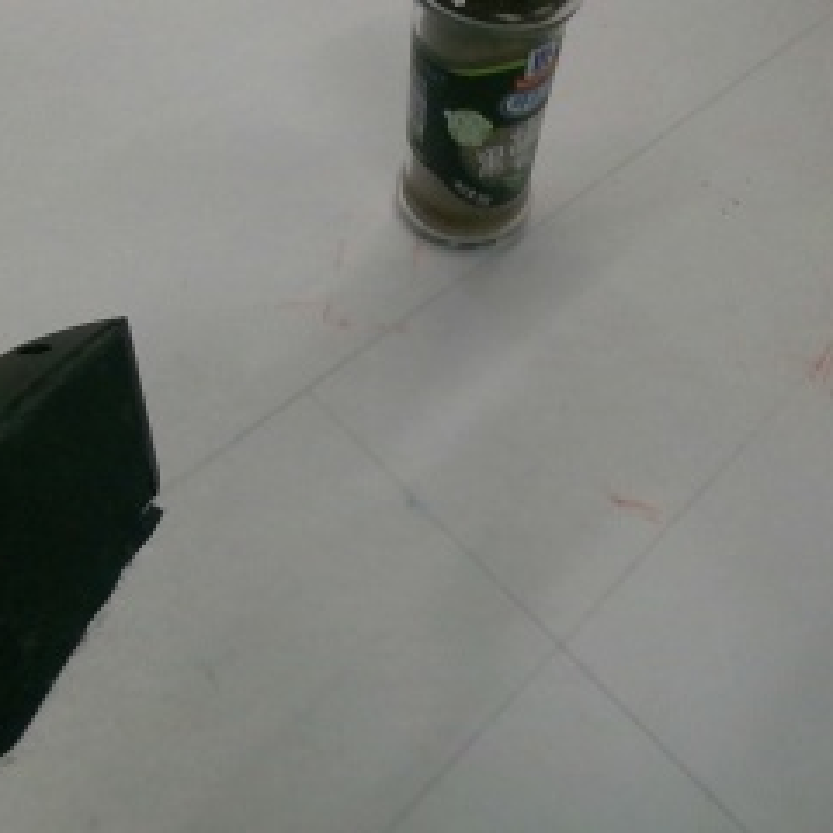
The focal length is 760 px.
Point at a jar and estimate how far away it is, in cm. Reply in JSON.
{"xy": [484, 43], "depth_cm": 16.8}
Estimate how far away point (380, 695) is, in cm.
16.5
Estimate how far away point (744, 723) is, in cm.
17.2
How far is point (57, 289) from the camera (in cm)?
20.6
